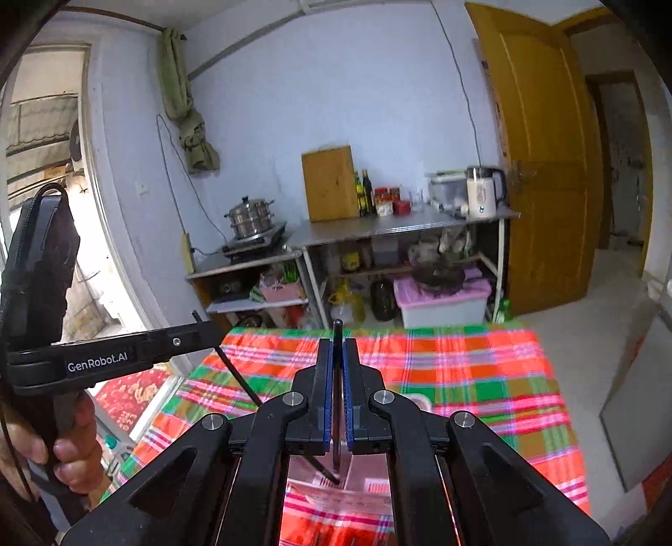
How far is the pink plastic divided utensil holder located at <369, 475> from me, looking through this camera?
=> 0.26 m
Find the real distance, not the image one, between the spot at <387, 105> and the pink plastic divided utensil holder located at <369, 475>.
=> 1.67 m
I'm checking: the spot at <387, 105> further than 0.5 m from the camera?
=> yep
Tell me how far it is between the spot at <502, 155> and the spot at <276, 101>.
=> 1.50 m
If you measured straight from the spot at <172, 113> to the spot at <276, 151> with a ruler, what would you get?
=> 0.77 m
